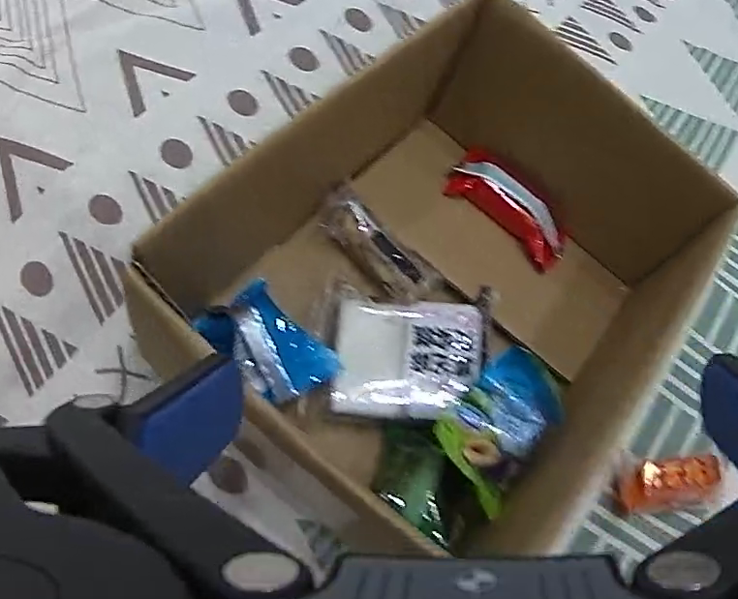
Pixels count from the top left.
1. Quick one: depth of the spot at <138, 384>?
30.1 centimetres
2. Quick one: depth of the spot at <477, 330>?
29.1 centimetres
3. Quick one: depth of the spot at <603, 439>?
23.3 centimetres
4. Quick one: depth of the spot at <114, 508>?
7.9 centimetres
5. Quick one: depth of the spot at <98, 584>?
6.2 centimetres
